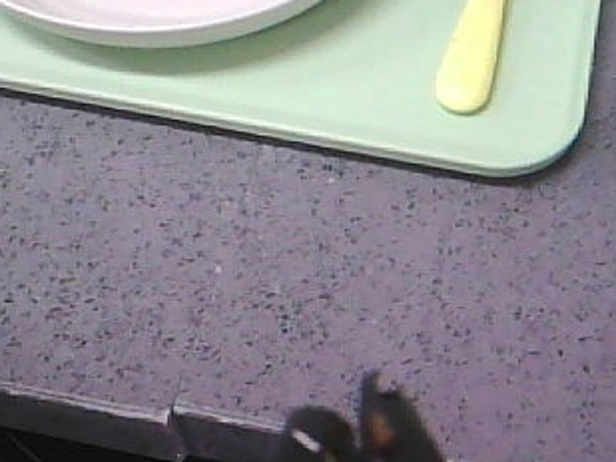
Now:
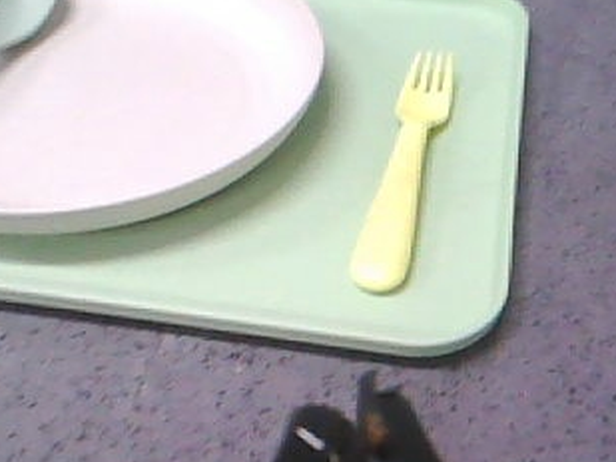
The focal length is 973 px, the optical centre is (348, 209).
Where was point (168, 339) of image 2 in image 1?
[266, 150]
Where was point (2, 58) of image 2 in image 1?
out of view
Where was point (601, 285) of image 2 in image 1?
out of view
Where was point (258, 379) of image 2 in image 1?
[348, 190]
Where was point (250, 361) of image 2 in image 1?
[341, 173]
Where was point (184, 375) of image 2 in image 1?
[283, 183]
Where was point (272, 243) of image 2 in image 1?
[361, 60]
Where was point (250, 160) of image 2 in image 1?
out of view
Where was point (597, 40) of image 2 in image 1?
out of view
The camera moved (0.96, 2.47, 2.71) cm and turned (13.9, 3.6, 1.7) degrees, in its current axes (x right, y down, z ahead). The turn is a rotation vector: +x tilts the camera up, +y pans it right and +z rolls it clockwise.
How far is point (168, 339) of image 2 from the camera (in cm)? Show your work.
Same point in image 1: (266, 150)
Lens distortion: small
Without the rotation = (266, 150) rotated by (-13.9, -3.6, -1.7) degrees = (204, 392)
Disparity in y = 392 - 339 = 53 px
Pixels from centre = 392 - 209 = 183 px
Depth = (focal length * move down - pixels from centre * move ahead) / disparity = (973 * 2.47 - 183 * 2.71) / 53 = (2403.31 - 495.93) / 53 = 1907.38 / 53 = 36.0 cm
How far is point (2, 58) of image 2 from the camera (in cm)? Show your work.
Same point in image 1: out of view, so can't triangulate
Depth by eye ~ 50.2 cm
